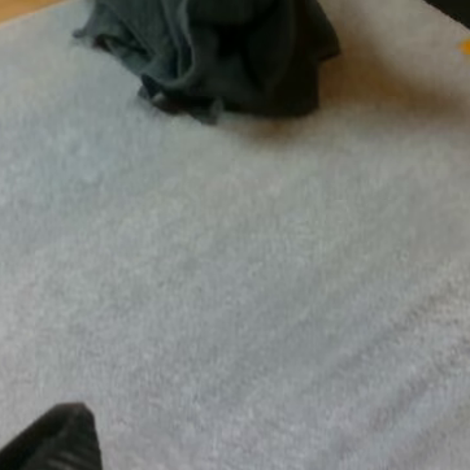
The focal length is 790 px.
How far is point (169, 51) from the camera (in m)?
0.651
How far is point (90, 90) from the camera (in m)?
0.647
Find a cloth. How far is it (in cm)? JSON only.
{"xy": [201, 13], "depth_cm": 60.8}
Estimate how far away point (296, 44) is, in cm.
66.2
